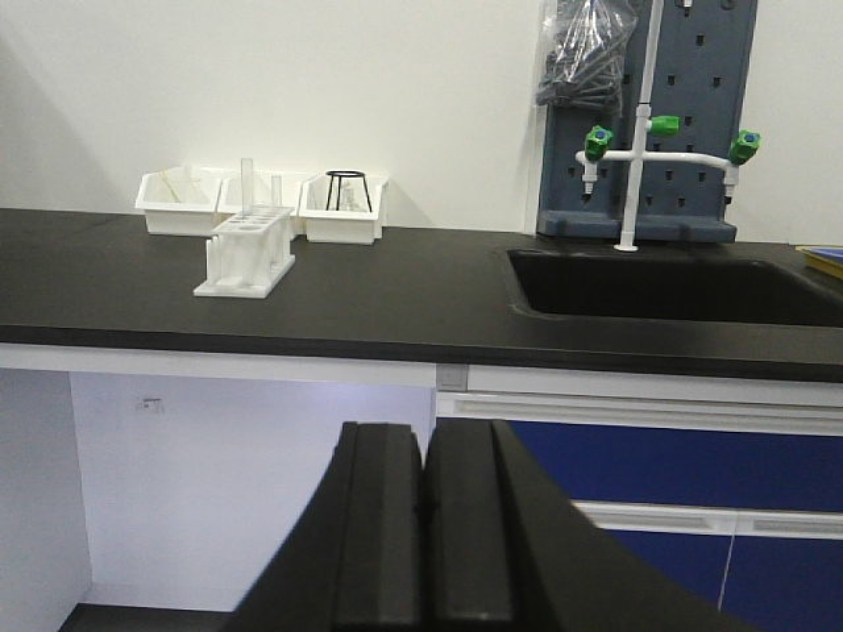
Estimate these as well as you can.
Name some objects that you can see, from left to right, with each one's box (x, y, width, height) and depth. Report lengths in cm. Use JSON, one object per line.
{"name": "white plastic bin", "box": [136, 166, 98, 71], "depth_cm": 134.9}
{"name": "white plastic bin", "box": [219, 171, 97, 46], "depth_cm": 129.8}
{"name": "white plastic bin", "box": [298, 175, 91, 70], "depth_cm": 127.2}
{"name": "black sink", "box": [507, 250, 336, 77], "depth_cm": 128.4}
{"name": "clear plastic bag", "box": [536, 0, 104, 113], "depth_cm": 130.1}
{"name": "blue pegboard", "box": [537, 0, 220, 242], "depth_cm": 134.4}
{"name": "white lab faucet", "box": [576, 0, 184, 251], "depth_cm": 106.7}

